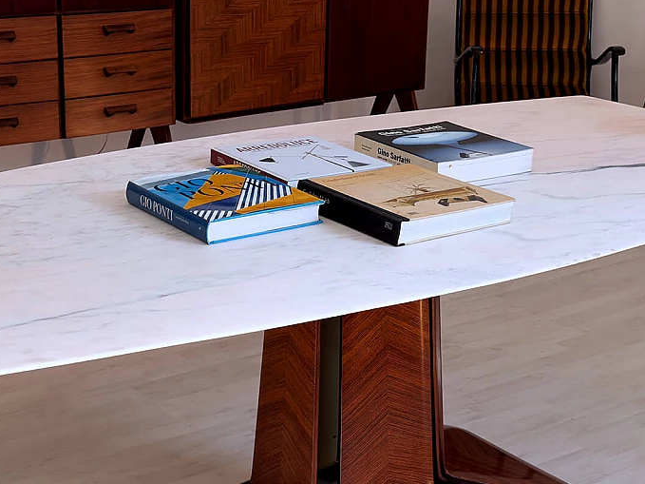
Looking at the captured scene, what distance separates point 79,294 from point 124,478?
40.4 inches

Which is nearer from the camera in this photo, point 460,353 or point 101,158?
point 101,158

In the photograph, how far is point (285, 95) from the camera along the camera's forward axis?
428cm

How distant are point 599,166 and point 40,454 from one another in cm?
131

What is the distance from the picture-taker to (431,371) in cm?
209

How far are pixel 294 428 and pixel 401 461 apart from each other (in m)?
0.20

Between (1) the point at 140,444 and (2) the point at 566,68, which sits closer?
(1) the point at 140,444

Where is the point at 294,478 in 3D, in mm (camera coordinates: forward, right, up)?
(2070, -48, -412)

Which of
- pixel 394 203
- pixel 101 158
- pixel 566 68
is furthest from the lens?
pixel 566 68

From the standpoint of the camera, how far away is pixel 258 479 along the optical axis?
217cm

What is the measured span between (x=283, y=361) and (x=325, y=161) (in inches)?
14.0

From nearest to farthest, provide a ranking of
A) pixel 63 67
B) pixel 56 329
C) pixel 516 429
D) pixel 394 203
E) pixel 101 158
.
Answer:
pixel 56 329 → pixel 394 203 → pixel 101 158 → pixel 516 429 → pixel 63 67

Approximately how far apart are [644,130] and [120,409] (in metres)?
1.33

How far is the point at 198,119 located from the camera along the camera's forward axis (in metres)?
4.12

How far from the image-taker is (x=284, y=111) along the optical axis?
493cm

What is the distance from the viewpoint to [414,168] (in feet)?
6.64

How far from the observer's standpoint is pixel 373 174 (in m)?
1.98

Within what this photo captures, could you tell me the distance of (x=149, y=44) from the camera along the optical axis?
393cm

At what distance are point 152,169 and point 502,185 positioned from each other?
62 centimetres

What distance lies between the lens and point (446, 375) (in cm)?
301

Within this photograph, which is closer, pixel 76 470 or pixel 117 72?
pixel 76 470

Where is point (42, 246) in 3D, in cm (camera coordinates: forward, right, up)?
(172, -41, -1)

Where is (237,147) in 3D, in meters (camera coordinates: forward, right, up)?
(2.19, -0.15, 0.17)
